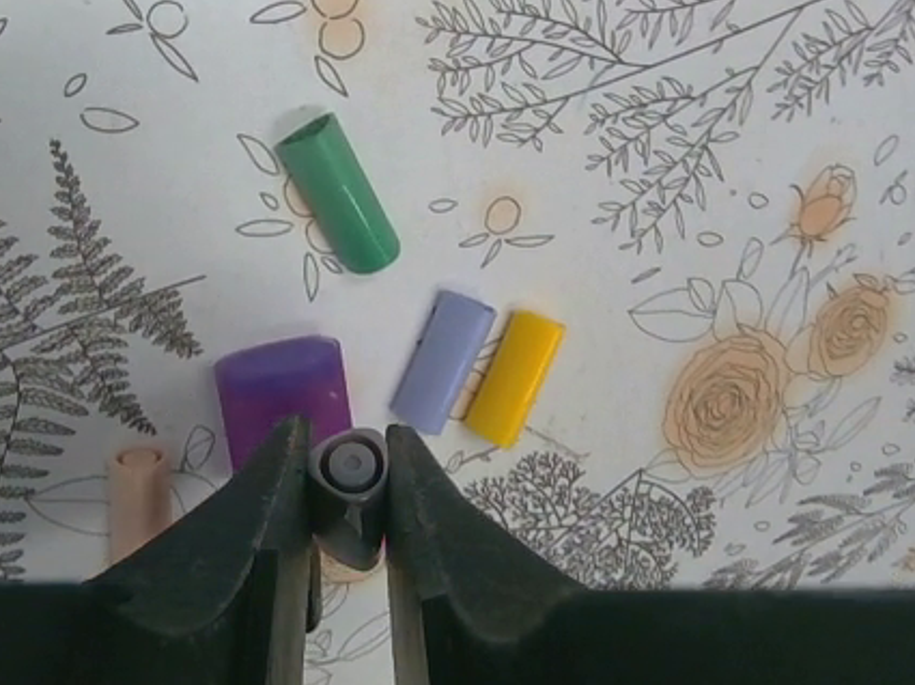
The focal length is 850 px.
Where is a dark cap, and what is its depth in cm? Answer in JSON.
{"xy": [352, 459], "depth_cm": 12.3}
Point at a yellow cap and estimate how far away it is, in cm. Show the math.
Location: (513, 375)
Edges: (485, 438), (541, 317)
Apparent span = sqrt((541 - 485)**2 + (438 - 317)**2) = 133 px
True span ~ 3.0 cm
Depth = focal length * true span / apparent span = 850 * 3.0 / 133 = 19.2 cm
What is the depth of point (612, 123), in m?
0.185
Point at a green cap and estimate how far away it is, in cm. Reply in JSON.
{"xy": [336, 192], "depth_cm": 16.2}
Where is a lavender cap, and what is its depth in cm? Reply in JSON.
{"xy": [442, 360], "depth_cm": 18.5}
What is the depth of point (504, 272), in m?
0.189
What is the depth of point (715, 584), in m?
0.245
